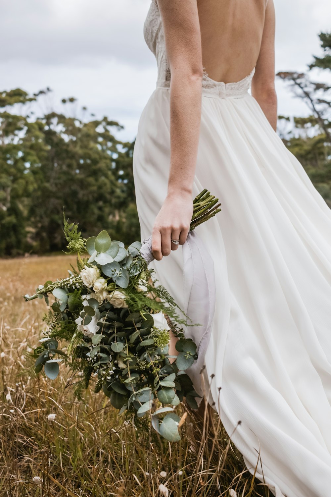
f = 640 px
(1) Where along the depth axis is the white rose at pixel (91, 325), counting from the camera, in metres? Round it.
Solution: about 1.22 metres
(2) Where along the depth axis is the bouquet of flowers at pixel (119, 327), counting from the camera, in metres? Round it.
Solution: about 1.26 metres
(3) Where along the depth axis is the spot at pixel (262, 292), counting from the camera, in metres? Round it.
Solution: about 1.35 metres
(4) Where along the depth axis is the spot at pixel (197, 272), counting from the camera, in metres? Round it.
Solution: about 1.28 metres
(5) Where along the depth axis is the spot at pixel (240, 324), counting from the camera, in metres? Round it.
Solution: about 1.31 metres
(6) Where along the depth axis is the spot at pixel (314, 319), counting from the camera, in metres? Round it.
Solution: about 1.33 metres
